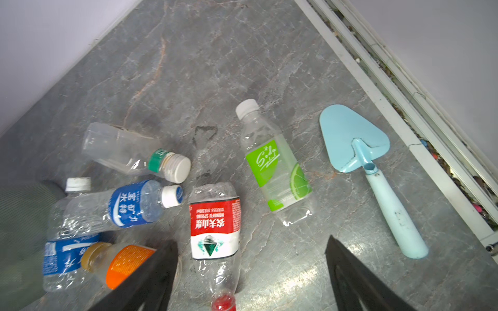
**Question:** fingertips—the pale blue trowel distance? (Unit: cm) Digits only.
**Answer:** 18.9

